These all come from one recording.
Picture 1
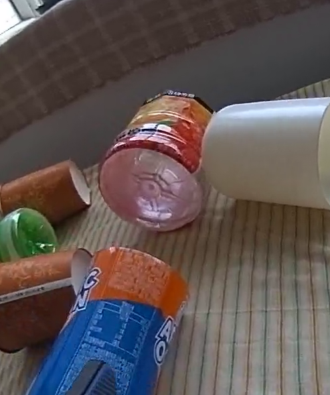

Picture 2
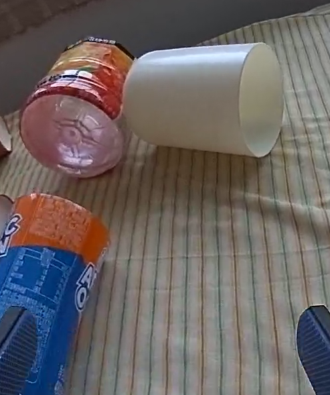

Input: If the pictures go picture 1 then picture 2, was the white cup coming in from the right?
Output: yes
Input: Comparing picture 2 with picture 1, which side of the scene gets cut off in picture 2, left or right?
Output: left
